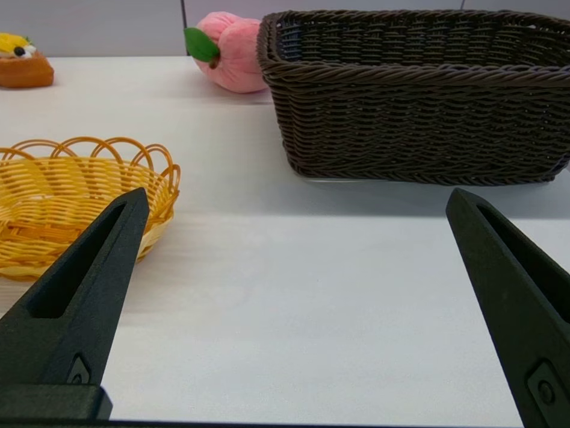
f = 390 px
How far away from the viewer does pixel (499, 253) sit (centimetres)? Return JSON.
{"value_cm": 10.4}
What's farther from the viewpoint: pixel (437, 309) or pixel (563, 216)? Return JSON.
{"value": "pixel (563, 216)"}
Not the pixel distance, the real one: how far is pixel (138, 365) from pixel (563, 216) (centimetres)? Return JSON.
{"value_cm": 37.5}
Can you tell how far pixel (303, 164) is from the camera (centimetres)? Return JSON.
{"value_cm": 37.3}
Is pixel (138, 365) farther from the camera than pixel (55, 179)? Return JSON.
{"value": false}
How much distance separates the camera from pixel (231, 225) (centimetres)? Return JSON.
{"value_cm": 33.3}
